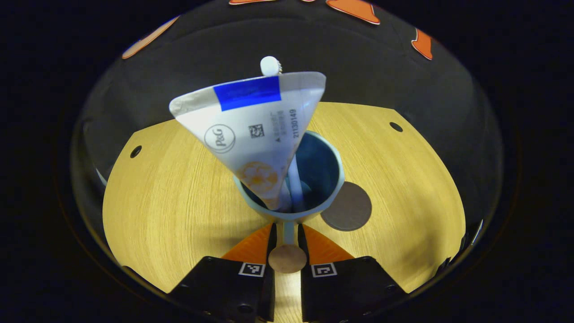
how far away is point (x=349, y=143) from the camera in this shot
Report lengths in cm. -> 31.0 cm
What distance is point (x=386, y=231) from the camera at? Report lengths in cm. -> 18.3 cm
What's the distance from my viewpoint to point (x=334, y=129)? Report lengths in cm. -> 34.0 cm
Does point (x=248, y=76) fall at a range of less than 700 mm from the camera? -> Yep
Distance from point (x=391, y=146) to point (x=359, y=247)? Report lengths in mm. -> 308 mm
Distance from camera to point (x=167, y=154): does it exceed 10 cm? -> Yep
